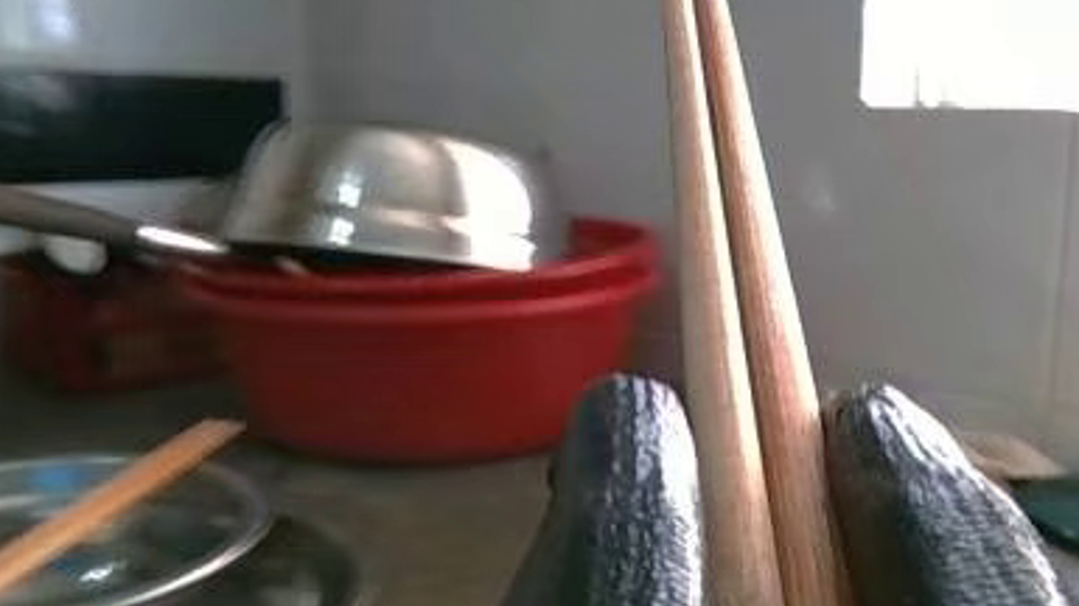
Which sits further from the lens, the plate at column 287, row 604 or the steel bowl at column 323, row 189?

The steel bowl.

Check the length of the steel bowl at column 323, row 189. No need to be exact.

Roughly 7 inches.

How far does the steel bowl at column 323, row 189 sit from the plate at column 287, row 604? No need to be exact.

Roughly 11 inches.

